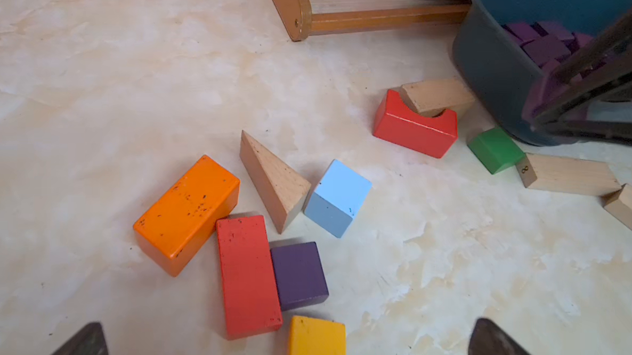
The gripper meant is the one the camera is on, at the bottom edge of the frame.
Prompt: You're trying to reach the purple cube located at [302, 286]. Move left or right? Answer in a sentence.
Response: Relative to the end effector, the purple cube located at [302, 286] falls on the right.

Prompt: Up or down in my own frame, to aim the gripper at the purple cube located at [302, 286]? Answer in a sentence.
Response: For pointing at the purple cube located at [302, 286], the required vertical shift in the gripper's own frame is down.

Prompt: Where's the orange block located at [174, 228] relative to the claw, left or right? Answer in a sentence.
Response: For alignment with the orange block located at [174, 228], the direction of travel is left.

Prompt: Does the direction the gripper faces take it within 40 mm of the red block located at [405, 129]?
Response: No.

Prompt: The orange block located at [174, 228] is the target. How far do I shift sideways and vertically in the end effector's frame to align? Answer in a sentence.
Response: In the end effector's frame, pointing the fingers straight at the orange block located at [174, 228] calls for a shift of 6 cm to the left and 4 cm down.

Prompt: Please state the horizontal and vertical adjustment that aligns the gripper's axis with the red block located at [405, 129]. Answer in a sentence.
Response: The alignment correction needed for the red block located at [405, 129] in the gripper's own frame is 10 cm to the right and 4 cm down.

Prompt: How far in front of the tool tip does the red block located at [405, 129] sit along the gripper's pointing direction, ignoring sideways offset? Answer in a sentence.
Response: The along-axis distance from the fingertips to the red block located at [405, 129] works out to 19 cm.

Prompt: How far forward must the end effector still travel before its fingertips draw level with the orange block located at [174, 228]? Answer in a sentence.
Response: For the fingertips to be even with the orange block located at [174, 228], the arm must advance 9 cm.

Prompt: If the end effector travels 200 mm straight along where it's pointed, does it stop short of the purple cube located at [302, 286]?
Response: No.

